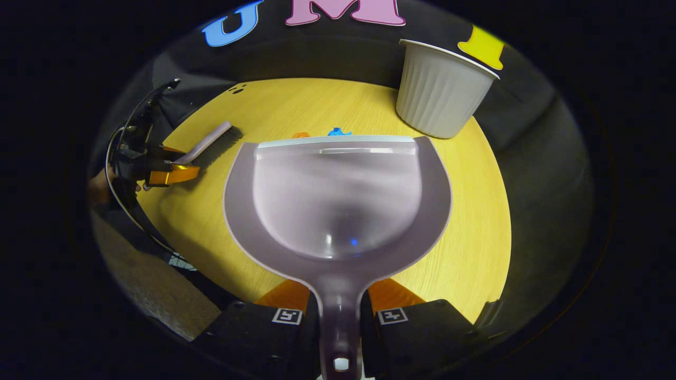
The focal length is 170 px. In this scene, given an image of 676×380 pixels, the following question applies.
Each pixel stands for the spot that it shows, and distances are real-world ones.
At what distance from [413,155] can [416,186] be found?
3.9 cm

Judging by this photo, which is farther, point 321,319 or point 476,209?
point 476,209

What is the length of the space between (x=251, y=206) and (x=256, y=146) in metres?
0.08

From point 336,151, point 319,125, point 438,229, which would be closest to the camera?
point 438,229

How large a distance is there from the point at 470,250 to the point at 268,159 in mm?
337

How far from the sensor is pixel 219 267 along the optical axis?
0.619ft

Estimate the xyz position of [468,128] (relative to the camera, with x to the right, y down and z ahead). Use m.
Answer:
(0.394, -0.228, 0.366)

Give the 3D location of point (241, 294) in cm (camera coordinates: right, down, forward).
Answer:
(-14.1, 16.4, 17.1)

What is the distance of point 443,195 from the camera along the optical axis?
0.14 m

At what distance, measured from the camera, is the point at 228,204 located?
127 mm

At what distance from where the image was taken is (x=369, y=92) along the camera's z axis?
0.43m

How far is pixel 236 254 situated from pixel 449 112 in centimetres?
46.7

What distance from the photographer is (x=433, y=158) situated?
151mm

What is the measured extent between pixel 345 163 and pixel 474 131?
19.39 inches

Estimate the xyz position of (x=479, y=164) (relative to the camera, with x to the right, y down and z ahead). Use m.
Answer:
(0.338, -0.080, 0.296)

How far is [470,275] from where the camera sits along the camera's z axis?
18.3cm

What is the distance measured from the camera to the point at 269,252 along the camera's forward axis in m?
0.13

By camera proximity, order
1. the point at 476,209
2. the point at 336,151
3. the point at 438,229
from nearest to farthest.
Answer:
the point at 438,229 < the point at 336,151 < the point at 476,209

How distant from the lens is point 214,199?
0.812 feet

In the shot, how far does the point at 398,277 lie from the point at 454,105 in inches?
13.62

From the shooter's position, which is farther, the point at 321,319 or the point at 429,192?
the point at 429,192

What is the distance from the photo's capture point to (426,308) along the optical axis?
0.06m

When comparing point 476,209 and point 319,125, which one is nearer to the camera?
point 476,209
